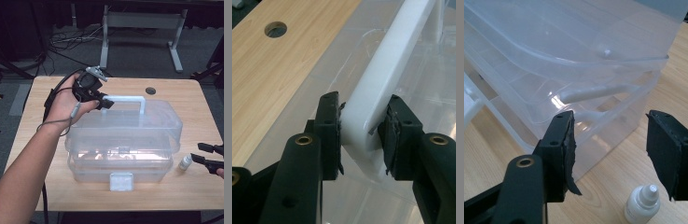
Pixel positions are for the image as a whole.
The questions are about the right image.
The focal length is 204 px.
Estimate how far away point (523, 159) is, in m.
0.069
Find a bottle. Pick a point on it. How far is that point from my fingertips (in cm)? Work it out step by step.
Where the fingertips would meet: pixel (610, 123), depth ≈ 11.2 cm
Bottle: pixel (641, 204), depth ≈ 19.0 cm
Ahead = object depth - fingertip depth = 19.0 - 11.2 = 7.8 cm
Right of the fingertips ≈ 3.6 cm
Down from the fingertips ≈ 8.1 cm
Distance = √(ahead² + right² + down²) = √(7.8² + 3.6² + 8.1²) = 11.8 cm
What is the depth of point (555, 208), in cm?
24.0
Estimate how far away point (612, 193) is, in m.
0.252
